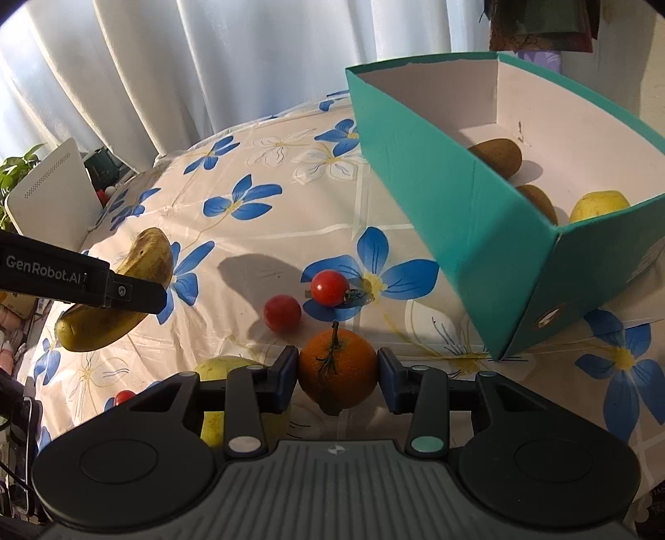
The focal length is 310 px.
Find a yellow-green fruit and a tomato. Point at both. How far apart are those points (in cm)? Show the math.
Yellow-green fruit: at (597, 203), depth ≈ 16.1 cm
Tomato: at (282, 312), depth ≈ 21.0 cm
Offset across the image ≈ 23.9 cm
Depth offset = 21.0 - 16.1 = 4.9 cm
Total distance = sqrt(offset across the image^2 + depth offset^2) = sqrt(23.9^2 + 4.9^2) = 24.4 cm
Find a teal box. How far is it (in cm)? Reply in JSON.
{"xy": [525, 276], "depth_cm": 11.6}
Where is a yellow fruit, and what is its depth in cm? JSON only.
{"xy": [84, 329], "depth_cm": 12.4}
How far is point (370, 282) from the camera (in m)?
0.232
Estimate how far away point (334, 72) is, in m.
0.513
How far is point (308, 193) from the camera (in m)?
0.323
